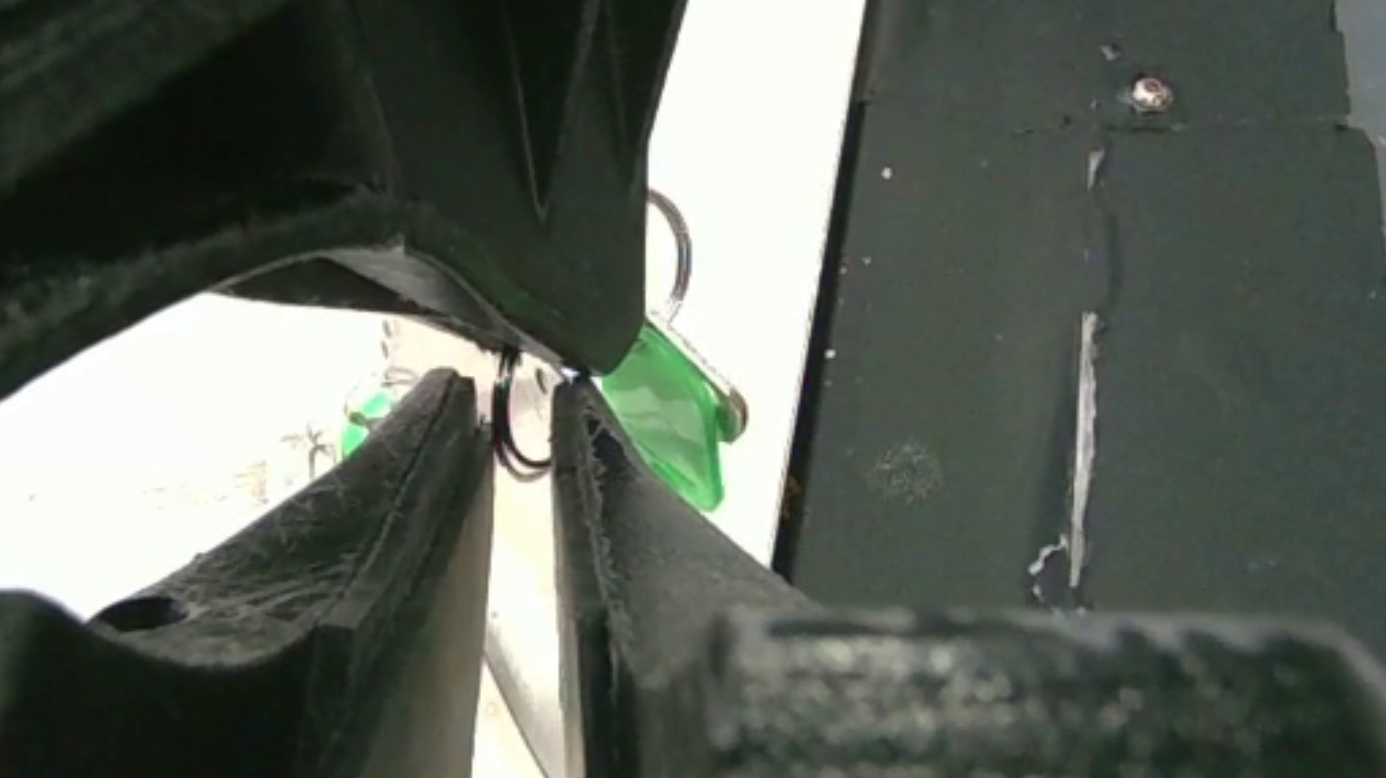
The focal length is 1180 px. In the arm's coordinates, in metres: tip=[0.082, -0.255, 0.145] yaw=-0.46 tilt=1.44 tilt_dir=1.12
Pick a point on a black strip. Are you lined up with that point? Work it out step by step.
Black strip: pixel (1145, 410)
Spot straight below the gripper: (512, 394)
Error right in the image ~ 0.134 m
Error up in the image ~ 0.054 m
Image right, in the arm's axes = (cos(yaw), sin(yaw)) = (cos(-0.46), sin(-0.46)) = (0.896, -0.444)
Image up, in the arm's axes = (-sin(yaw), cos(yaw)) = (0.444, 0.896)
Move = error right * image right + error up * image up = 0.134 * (0.896, -0.444) + 0.054 * (0.444, 0.896) = (0.144, -0.011) m
Goal = tip + move = (0.082, -0.255) + (0.144, -0.011) = (0.226, -0.266) m
Distance to move = sqrt(0.144**2 + (-0.011)**2) = 0.144 m
Lined up (within 0.02 m)? 0.144 >= 0.02, so no
